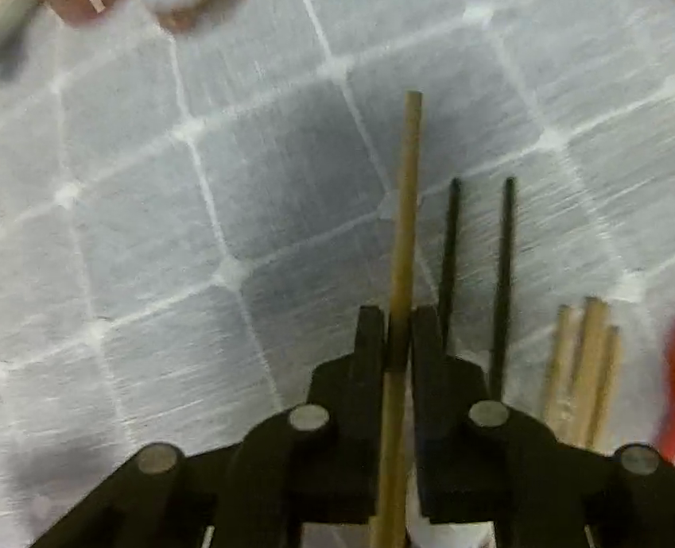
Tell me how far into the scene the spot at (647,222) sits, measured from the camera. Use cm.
18.2 cm.

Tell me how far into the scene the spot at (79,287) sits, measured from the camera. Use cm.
21.6 cm.

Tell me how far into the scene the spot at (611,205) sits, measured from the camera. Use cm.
18.6 cm.

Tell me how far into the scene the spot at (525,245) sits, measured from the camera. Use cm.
19.0 cm.

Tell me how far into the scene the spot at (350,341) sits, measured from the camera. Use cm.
19.6 cm.

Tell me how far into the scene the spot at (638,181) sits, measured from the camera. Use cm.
18.5 cm.

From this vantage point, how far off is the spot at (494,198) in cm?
19.5 cm.

